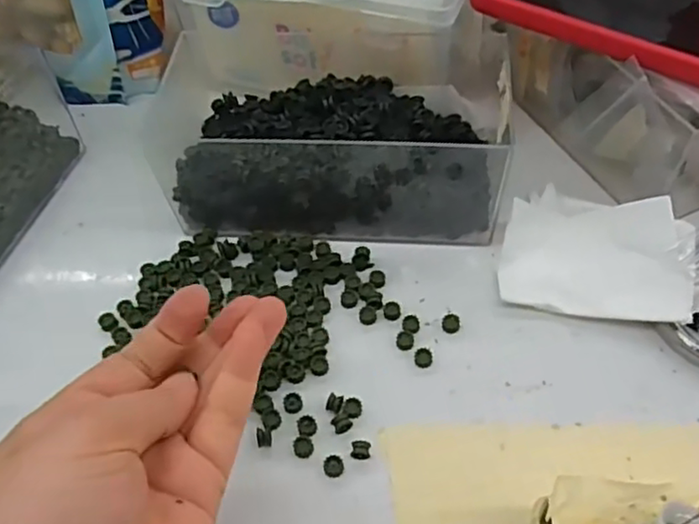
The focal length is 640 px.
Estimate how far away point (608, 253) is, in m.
0.311
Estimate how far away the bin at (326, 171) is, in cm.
35.2
